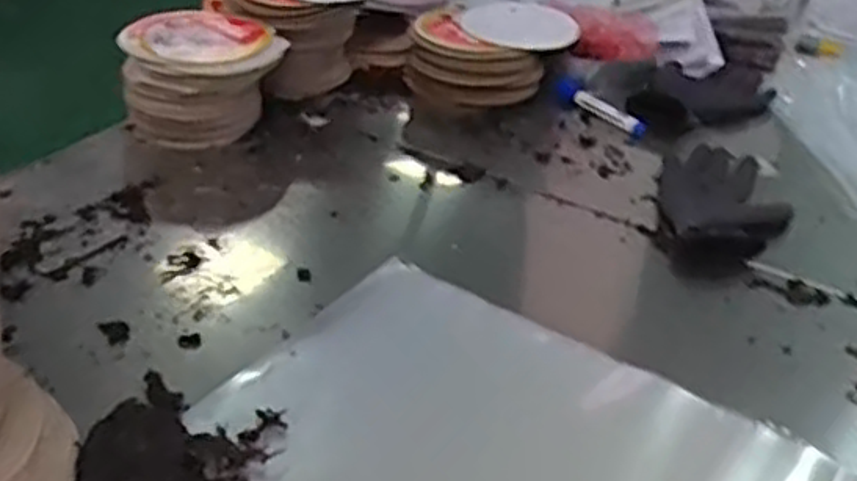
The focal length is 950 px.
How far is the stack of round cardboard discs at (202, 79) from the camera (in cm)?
101.1
